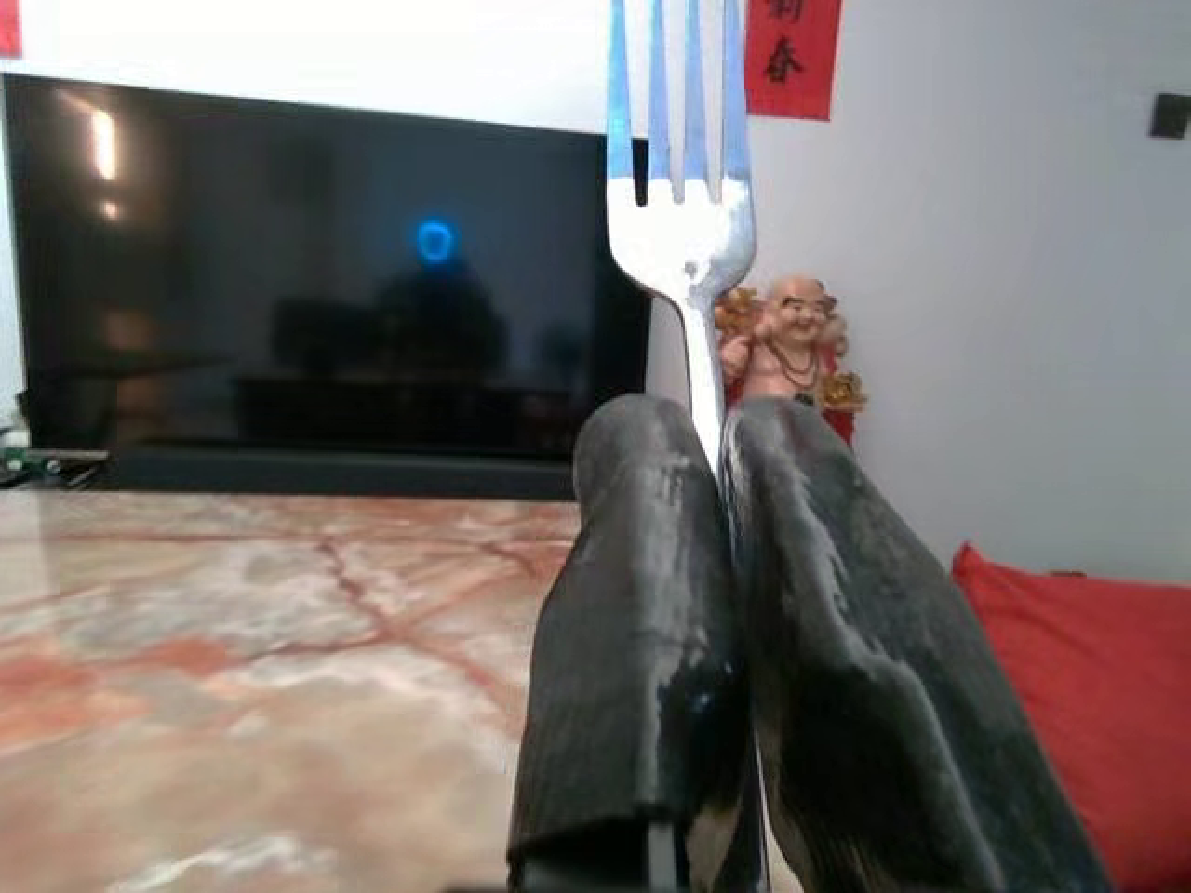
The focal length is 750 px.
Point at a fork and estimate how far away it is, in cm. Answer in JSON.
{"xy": [683, 246], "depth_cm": 11.8}
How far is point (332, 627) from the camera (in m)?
0.498
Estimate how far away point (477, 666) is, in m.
0.456
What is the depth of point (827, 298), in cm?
146.2
